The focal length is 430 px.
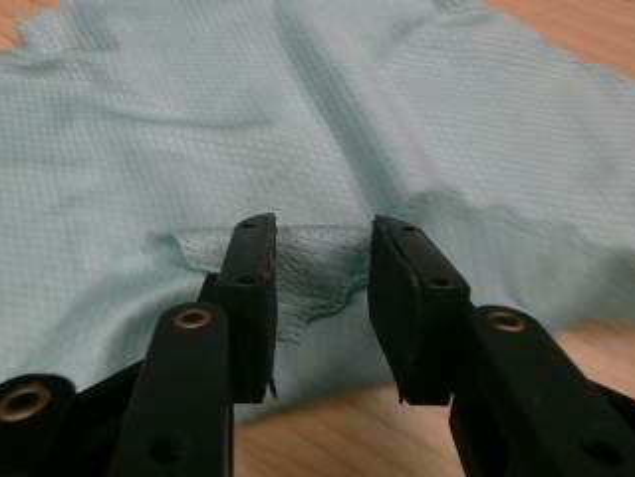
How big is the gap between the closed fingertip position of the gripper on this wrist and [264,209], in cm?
3.3

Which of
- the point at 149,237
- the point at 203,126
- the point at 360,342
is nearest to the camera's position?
the point at 360,342

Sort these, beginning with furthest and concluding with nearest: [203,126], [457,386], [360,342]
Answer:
[203,126] > [360,342] > [457,386]

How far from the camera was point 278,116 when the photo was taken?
0.153 meters

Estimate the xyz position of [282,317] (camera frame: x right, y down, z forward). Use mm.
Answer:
(-8, 19, 102)

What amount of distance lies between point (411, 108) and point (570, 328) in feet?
0.288

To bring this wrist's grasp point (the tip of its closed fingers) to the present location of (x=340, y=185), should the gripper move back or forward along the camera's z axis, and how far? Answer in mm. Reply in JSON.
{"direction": "forward", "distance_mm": 29}

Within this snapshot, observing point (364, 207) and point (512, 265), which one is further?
point (364, 207)

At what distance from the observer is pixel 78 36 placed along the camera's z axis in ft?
0.547

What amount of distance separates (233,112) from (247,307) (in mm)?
99

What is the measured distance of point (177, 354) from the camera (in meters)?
0.061

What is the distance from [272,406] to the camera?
0.111 m

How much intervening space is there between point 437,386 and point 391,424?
4.0cm

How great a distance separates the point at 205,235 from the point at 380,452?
71 millimetres

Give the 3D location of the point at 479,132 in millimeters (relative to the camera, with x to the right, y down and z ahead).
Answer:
(56, -37, 155)

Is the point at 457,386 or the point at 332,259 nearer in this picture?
the point at 457,386

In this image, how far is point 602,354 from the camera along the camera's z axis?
12.3 centimetres

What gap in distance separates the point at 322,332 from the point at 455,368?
3.3 centimetres

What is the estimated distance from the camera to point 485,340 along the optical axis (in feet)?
0.217

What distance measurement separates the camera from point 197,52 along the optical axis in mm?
166

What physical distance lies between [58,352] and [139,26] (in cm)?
13.2

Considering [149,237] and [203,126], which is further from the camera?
[203,126]

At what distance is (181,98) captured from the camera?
0.155 meters

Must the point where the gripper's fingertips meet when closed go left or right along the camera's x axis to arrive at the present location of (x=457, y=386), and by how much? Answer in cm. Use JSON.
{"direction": "right", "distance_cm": 2.2}

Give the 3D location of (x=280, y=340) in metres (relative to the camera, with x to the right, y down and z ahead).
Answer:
(-0.009, 0.023, 0.099)

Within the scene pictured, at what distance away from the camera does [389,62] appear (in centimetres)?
16.8

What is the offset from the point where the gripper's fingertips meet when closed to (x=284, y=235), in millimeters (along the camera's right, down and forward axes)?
(-10, -7, 1)
